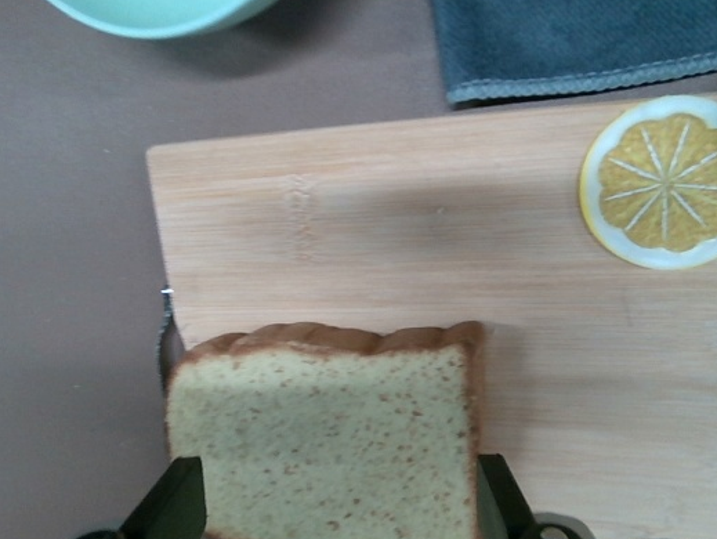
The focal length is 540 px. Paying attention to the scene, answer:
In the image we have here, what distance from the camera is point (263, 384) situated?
22.5 centimetres

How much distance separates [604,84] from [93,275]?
243 mm

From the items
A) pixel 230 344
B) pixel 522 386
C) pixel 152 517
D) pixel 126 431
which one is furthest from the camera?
pixel 126 431

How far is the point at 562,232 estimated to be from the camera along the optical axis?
0.193 meters

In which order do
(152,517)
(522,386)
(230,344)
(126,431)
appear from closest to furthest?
(152,517), (522,386), (230,344), (126,431)

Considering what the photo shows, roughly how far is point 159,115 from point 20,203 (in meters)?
0.095

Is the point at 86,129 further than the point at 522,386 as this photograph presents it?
Yes

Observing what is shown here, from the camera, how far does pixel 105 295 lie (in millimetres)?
270

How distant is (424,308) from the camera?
0.706 feet

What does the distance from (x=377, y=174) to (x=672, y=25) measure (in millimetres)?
112

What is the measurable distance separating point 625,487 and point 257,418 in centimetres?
15.3

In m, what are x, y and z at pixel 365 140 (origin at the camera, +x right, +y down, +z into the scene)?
(0.003, -0.049, 0.204)

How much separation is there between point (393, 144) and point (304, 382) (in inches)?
3.98

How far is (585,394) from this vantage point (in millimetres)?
204

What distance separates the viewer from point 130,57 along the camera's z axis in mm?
236

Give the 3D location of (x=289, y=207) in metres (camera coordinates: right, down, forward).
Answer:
(-0.028, -0.025, 0.220)

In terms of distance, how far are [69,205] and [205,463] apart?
14.0 centimetres

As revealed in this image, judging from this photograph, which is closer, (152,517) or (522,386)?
(152,517)

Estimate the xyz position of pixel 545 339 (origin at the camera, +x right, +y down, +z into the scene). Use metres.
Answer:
(0.072, 0.027, 0.204)

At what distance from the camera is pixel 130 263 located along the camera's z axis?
261mm

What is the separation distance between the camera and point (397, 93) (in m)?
0.208

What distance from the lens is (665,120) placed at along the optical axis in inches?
6.77

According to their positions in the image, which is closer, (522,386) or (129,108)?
(522,386)
